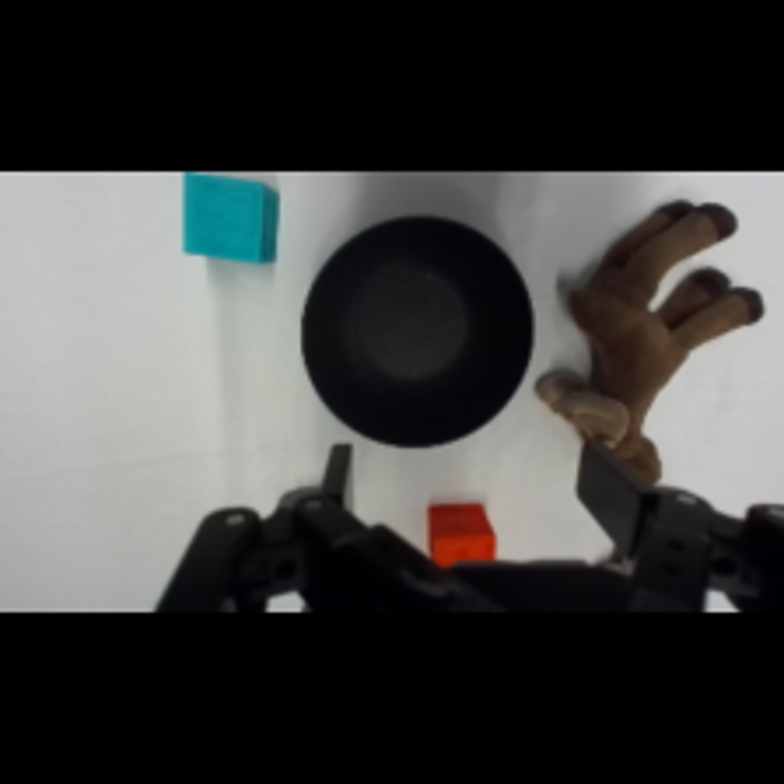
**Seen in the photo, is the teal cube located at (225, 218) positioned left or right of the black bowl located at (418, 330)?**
left

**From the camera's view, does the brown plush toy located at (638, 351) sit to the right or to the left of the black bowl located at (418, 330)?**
right

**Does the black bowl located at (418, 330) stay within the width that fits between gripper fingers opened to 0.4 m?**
yes

